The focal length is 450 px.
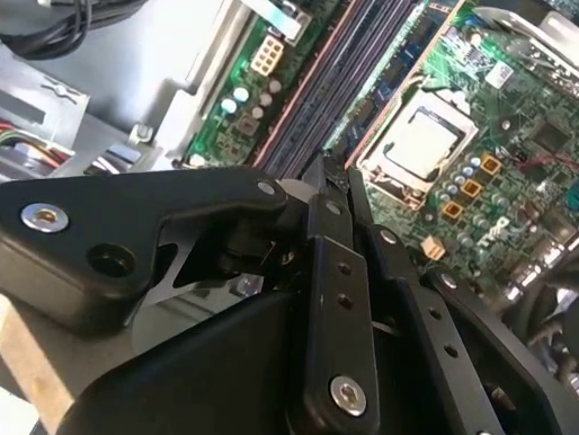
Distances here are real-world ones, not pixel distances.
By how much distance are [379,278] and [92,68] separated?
0.776ft

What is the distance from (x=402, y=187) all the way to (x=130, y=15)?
18.9 cm

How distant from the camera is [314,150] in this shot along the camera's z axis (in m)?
0.266

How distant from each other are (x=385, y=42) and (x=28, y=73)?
177 millimetres

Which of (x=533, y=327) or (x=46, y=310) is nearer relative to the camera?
(x=46, y=310)

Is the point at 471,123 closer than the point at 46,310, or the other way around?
the point at 46,310

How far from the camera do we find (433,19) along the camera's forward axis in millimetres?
229

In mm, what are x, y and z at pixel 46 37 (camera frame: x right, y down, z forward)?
(-126, -94, 236)

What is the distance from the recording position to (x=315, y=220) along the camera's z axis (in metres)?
0.114

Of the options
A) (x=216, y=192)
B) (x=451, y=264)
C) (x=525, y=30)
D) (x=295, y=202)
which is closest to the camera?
(x=216, y=192)

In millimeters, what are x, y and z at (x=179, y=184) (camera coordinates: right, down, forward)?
(-23, -7, 97)

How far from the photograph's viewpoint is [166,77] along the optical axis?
0.269 m

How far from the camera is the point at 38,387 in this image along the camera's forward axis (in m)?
0.065

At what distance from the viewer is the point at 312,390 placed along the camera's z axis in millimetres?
61

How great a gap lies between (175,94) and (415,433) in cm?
24.8

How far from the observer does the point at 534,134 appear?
26.1cm

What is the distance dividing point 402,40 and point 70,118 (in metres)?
0.176

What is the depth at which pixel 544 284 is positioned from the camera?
0.255m

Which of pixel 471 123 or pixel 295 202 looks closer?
pixel 295 202

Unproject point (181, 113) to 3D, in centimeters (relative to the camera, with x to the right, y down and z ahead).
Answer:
(-6.4, -6.2, 26.8)

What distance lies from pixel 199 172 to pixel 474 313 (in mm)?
73

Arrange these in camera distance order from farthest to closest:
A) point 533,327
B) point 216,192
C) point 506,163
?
point 506,163 > point 533,327 > point 216,192

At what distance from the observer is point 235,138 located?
27.0 cm
